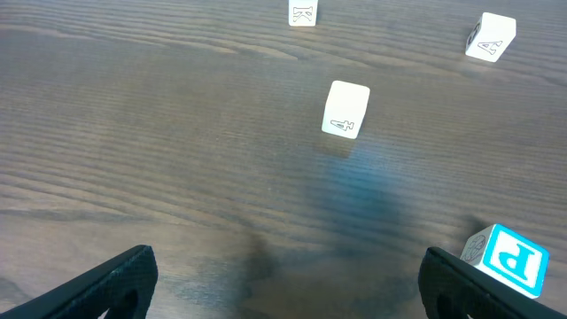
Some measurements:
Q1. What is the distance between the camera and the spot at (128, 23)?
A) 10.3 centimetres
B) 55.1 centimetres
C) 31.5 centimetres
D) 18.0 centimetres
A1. C) 31.5 centimetres

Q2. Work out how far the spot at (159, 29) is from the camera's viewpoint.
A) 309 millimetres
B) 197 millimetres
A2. A) 309 millimetres

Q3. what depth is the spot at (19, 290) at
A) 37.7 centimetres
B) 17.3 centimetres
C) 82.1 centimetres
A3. B) 17.3 centimetres

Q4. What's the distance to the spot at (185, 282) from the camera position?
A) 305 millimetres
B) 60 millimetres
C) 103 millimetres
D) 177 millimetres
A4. D) 177 millimetres

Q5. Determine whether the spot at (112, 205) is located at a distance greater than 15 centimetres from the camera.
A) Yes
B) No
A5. A) Yes

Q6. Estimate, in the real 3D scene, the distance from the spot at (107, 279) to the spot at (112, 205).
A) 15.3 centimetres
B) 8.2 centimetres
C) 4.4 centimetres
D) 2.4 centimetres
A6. A) 15.3 centimetres

